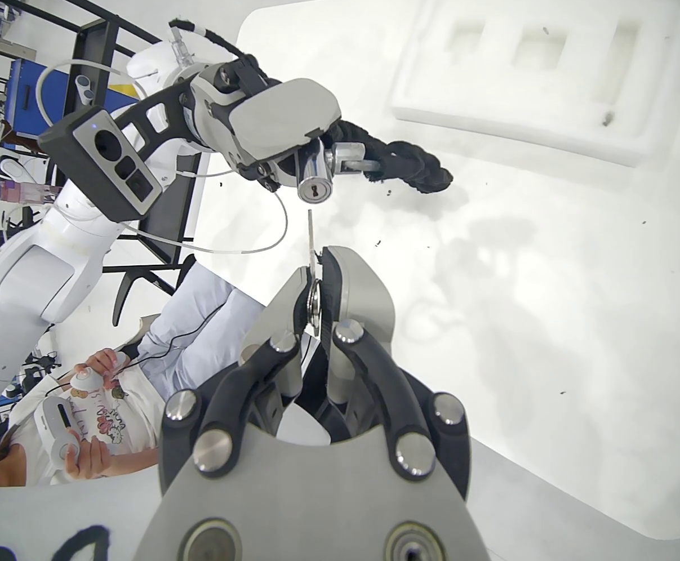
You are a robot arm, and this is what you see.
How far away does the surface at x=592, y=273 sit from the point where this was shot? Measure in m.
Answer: 0.321 m
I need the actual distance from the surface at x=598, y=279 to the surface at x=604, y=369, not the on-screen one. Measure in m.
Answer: 0.111 m
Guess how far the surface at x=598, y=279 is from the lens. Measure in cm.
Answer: 32.0 cm
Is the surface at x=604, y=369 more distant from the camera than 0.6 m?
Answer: No
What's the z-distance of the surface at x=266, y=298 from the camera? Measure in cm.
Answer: 57.2 cm
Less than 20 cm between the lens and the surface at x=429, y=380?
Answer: No
